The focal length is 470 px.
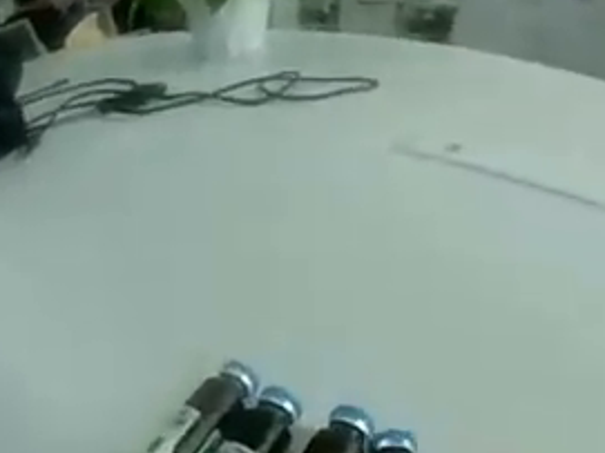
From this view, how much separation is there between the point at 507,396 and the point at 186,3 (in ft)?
2.619

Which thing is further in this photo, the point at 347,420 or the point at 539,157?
the point at 539,157

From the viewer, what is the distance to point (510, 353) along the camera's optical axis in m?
0.175

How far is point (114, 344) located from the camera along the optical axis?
199mm

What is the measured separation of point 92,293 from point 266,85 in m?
0.401

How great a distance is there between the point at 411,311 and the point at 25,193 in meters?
0.351

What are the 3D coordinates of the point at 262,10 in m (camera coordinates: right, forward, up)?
(-0.092, 0.796, 0.393)

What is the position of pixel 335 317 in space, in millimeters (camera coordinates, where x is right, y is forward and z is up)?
(14, 203, -40)

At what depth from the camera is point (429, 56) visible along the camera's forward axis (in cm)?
74.8

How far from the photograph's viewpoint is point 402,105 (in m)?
0.481

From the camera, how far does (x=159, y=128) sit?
46.4cm

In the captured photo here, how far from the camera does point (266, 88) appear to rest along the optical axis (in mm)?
558

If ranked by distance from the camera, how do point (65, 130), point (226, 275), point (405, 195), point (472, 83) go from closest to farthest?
point (226, 275) < point (405, 195) < point (65, 130) < point (472, 83)

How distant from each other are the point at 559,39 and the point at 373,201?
1.120 metres

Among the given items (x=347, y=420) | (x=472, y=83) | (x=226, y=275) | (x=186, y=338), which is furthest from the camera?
(x=472, y=83)

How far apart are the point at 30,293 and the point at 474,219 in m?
0.268

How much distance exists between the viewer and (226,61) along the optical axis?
75.4cm

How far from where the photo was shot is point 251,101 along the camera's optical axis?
50.8cm

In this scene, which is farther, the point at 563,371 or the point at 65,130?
the point at 65,130

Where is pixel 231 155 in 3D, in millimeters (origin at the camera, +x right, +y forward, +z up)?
(-59, 380, 58)

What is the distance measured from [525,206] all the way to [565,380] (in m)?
0.154

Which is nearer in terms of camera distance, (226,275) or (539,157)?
(226,275)

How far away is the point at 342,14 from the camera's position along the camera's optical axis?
4.050 meters
